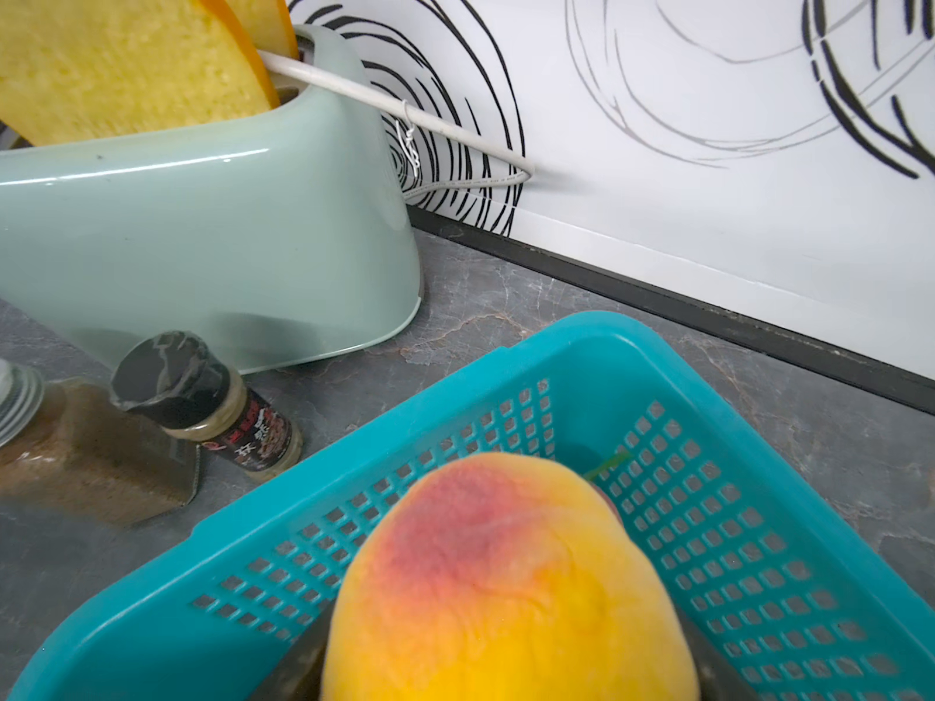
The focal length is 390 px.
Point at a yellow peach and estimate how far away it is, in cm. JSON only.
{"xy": [511, 577], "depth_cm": 6.3}
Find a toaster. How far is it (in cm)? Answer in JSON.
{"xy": [195, 243], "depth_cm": 20.0}
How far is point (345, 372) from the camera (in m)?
0.300
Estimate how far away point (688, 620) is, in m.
0.084
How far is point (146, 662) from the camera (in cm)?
14.6
